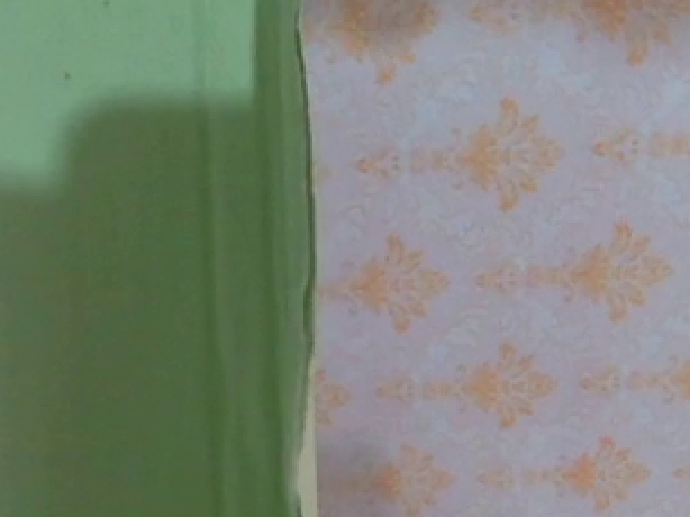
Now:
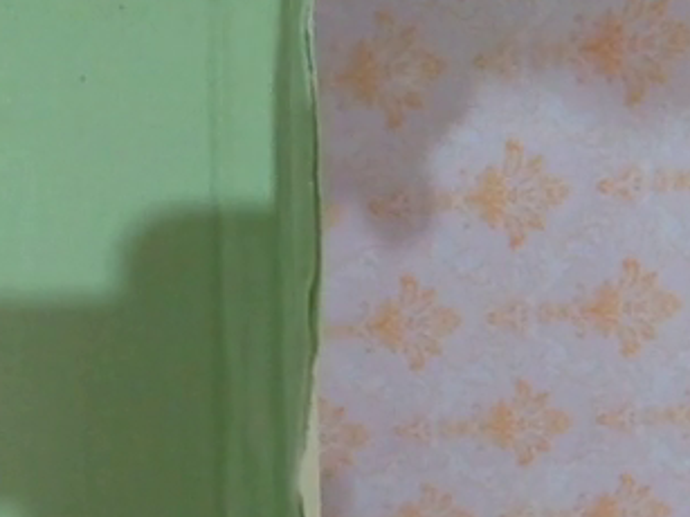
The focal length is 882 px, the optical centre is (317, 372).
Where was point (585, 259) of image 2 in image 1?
[577, 223]
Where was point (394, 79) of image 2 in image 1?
[387, 31]
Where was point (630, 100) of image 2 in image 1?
[632, 59]
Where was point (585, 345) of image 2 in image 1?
[573, 309]
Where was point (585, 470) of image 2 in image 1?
[567, 433]
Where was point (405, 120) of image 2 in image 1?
[397, 74]
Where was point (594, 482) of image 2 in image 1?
[575, 444]
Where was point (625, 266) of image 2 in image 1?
[618, 230]
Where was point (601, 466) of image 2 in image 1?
[582, 428]
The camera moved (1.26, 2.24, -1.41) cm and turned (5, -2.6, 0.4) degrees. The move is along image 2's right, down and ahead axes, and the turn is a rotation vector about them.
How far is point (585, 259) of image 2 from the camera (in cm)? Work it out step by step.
Same point in image 1: (577, 223)
Lens distortion: small
Corrected for the turn = (577, 223) rotated by (-5, 2.6, -0.4) degrees = (617, 298)
Shift in y = 298 - 259 = 39 px
Pixels from centre = 298 - 372 = -74 px
Depth = (focal length · move down - pixels from centre · move ahead) / shift = (882 · 2.24 - (-74) · (-1.41)) / 39 = (1975.68 - 104.34) / 39 = 1871.34 / 39 = 48.0 cm
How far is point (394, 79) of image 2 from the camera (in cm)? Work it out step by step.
Same point in image 1: (387, 31)
Lens distortion: small
Corrected for the turn = (387, 31) rotated by (-5, 2.6, -0.4) degrees = (423, 115)
Shift in y = 115 - 79 = 36 px
Pixels from centre = 115 - 372 = -257 px
Depth = (focal length · move down - pixels from centre · move ahead) / shift = (882 · 2.24 - (-257) · (-1.41)) / 36 = (1975.68 - 362.37) / 36 = 1613.31 / 36 = 44.8 cm
